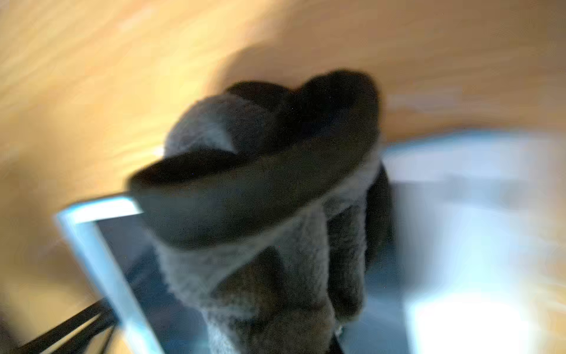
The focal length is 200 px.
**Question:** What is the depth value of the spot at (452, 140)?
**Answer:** Around 6 cm

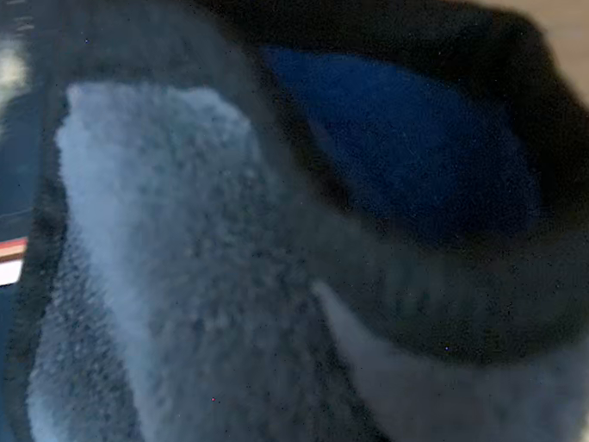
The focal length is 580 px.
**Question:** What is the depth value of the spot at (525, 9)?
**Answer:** Around 20 cm

